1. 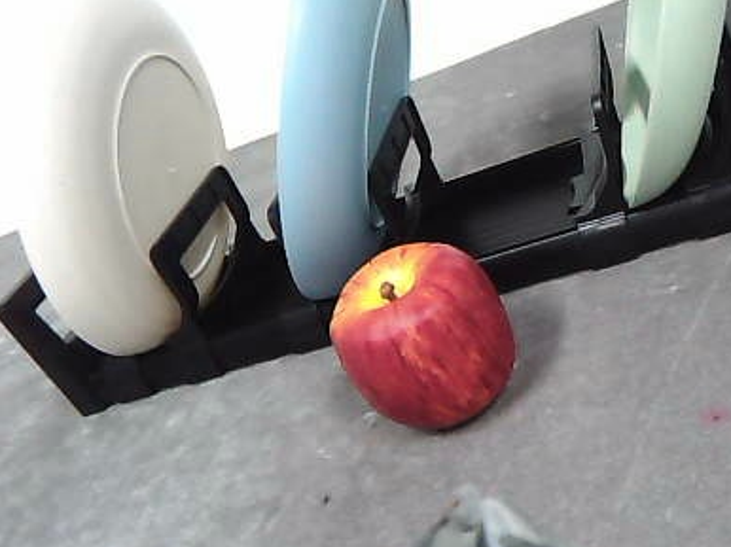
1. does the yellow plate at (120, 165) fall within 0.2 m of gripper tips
nope
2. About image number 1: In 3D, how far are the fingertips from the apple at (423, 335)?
The fingertips are 0.184 m from the apple at (423, 335).
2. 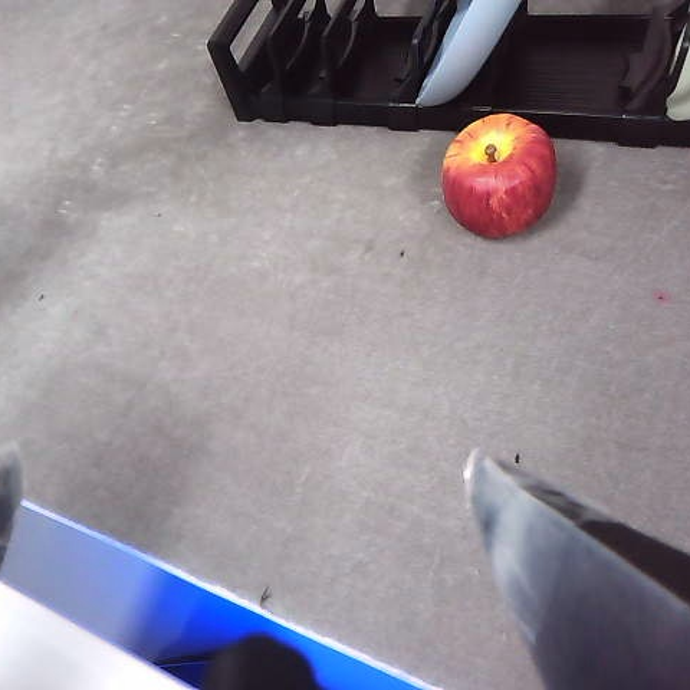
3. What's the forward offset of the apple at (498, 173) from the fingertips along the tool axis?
Close to 0.286 m.
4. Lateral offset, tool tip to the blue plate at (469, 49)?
That's 0.134 m to the right.
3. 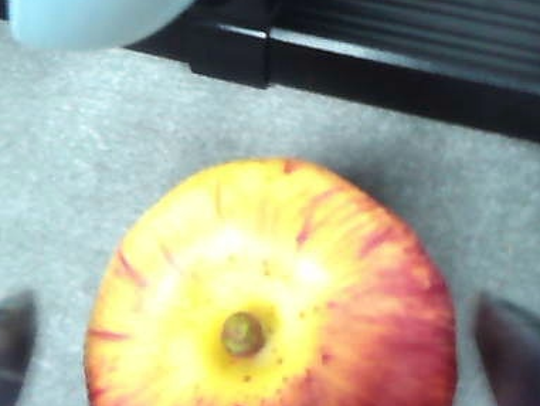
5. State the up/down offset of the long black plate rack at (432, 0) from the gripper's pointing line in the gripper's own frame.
Approximately 0.054 m up.
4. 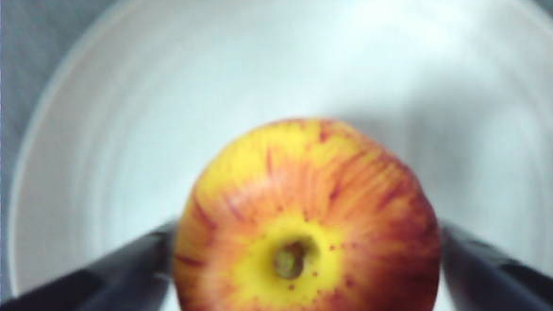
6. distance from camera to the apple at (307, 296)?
Around 0.096 m.
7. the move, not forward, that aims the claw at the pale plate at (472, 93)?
That's 0.061 m to the right and 0.034 m up.
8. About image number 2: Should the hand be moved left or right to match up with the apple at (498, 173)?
Pretty sure it's right.
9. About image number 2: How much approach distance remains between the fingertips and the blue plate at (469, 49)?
0.320 m forward.
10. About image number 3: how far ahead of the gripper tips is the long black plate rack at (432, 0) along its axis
0.079 m.
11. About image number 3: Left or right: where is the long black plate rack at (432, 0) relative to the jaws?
Right.
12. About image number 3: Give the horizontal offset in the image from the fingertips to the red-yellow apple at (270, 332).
It comes to 0.002 m to the right.
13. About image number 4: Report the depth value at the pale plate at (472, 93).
Its depth is about 0.160 m.
